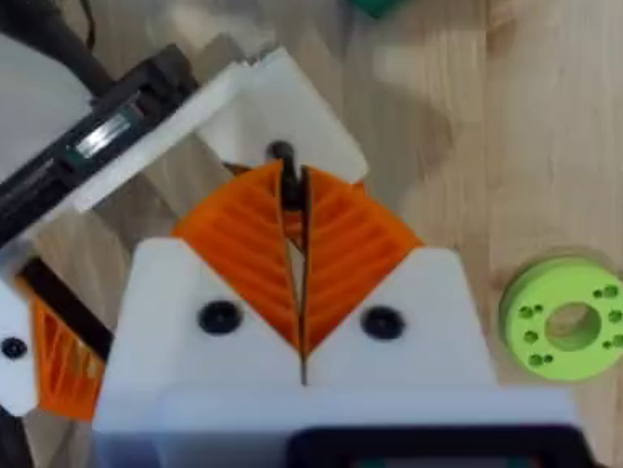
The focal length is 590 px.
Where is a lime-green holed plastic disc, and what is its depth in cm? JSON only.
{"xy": [567, 281], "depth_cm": 39.1}
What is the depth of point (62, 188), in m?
0.196
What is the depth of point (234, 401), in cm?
10.3
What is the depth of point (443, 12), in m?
0.364
